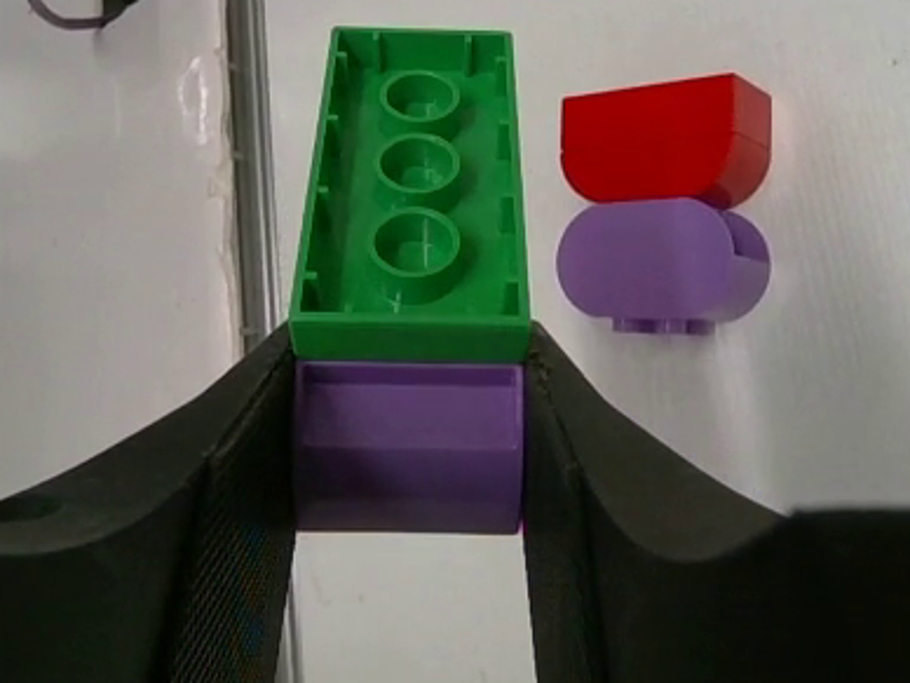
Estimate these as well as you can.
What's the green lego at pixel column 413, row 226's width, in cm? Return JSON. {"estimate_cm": 3.3}
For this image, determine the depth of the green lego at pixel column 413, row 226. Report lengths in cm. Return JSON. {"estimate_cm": 14.0}
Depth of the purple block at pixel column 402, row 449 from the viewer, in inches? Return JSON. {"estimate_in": 4.8}
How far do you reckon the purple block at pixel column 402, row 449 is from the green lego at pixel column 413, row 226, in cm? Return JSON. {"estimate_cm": 3.5}
